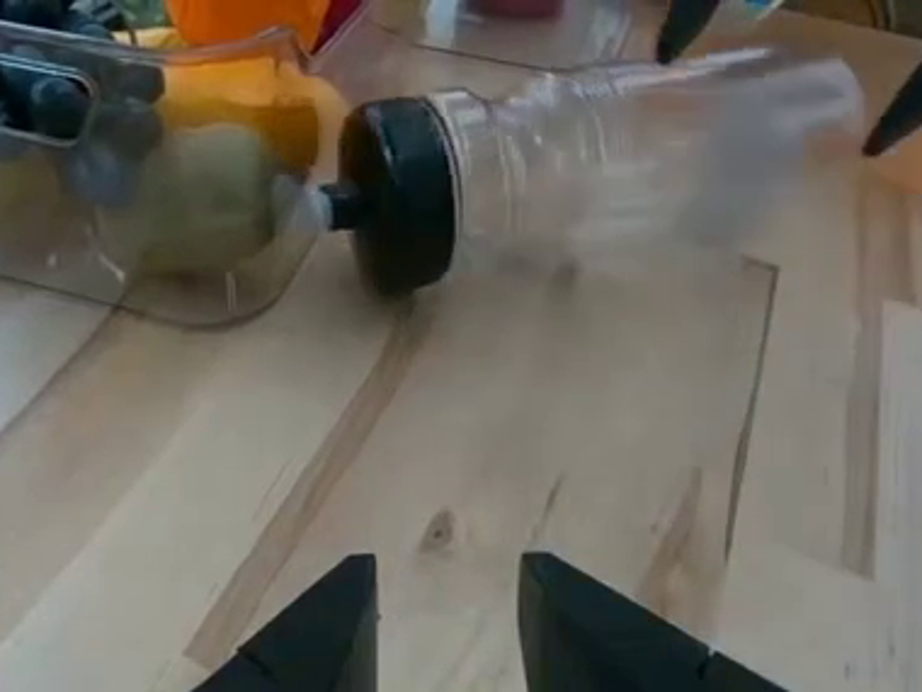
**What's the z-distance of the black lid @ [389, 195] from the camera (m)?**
0.263

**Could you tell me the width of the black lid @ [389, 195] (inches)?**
1.7

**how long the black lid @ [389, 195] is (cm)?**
6.7

